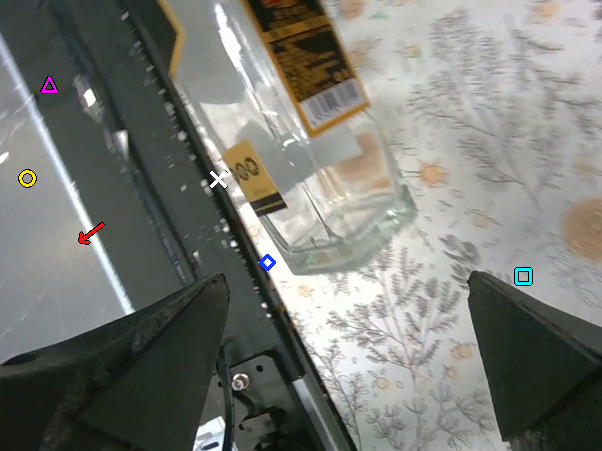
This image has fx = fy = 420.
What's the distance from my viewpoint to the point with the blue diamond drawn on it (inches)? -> 13.8in
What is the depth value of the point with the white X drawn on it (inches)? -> 14.2in
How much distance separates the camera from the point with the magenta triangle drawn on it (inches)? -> 15.8in
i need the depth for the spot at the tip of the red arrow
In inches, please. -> 16.1in
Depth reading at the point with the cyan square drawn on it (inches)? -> 11.3in
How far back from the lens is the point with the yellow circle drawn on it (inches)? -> 16.6in
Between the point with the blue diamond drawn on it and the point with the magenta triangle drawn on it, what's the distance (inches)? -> 10.0in
